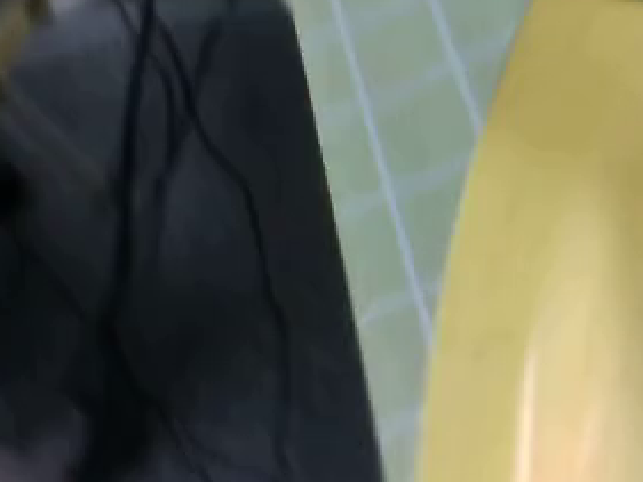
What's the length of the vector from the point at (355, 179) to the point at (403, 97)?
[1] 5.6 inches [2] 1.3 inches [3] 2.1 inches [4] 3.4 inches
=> [2]
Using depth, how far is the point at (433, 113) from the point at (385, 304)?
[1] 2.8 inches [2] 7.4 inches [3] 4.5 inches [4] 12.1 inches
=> [1]
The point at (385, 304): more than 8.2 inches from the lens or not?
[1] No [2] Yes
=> [2]
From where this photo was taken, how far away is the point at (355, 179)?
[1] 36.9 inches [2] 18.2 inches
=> [2]
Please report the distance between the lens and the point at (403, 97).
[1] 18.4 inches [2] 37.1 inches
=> [1]
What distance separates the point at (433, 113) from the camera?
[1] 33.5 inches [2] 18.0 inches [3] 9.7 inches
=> [2]
